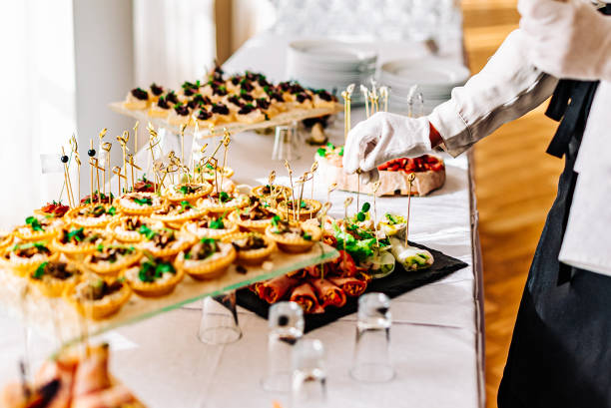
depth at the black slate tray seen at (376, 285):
1.65 m
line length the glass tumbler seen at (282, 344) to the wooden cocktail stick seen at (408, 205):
0.48 m
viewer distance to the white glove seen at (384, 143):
1.64 m
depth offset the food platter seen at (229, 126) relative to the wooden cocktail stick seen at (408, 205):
0.38 m
